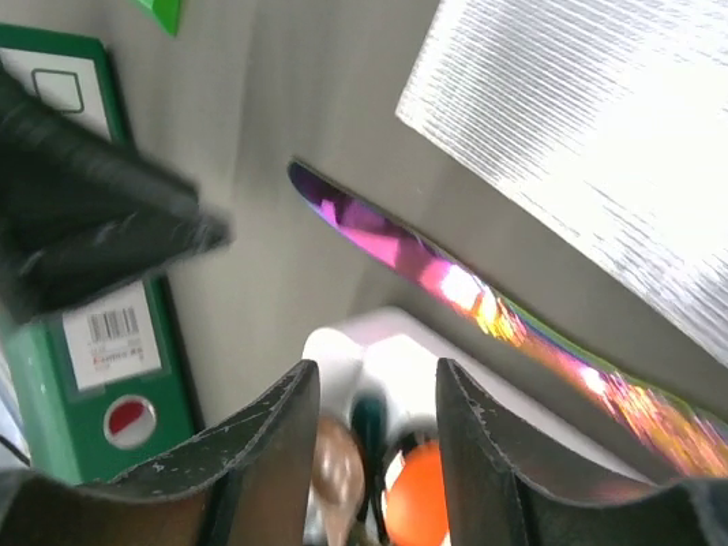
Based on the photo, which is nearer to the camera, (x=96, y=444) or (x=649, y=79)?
(x=649, y=79)

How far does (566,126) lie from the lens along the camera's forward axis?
0.524 feet

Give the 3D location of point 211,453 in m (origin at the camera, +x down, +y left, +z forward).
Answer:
(0.028, 0.023, 0.082)

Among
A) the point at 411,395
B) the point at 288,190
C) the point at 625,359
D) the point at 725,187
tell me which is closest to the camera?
the point at 725,187

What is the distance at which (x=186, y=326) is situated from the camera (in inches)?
13.45

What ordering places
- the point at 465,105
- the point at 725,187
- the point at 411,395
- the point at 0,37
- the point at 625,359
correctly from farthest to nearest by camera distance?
the point at 0,37, the point at 411,395, the point at 465,105, the point at 625,359, the point at 725,187

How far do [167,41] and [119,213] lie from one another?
0.480ft

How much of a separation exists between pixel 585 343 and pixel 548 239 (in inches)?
1.39

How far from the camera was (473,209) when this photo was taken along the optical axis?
0.613 ft

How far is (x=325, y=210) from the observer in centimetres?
23.6

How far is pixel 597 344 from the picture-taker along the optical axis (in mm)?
164

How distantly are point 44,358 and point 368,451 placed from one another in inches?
7.74

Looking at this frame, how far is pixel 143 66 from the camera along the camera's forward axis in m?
0.318

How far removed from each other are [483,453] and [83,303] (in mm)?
160

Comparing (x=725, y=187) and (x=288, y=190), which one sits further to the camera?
(x=288, y=190)

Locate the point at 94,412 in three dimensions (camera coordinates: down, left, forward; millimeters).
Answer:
(80, 154, 307)

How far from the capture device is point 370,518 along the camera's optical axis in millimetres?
215

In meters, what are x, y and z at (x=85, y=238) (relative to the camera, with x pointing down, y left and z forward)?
(-0.012, 0.097, 0.190)

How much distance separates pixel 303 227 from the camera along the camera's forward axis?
249mm

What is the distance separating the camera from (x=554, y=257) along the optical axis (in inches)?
6.67

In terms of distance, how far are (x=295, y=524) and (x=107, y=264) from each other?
0.133 metres

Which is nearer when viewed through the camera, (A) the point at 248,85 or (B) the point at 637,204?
(B) the point at 637,204
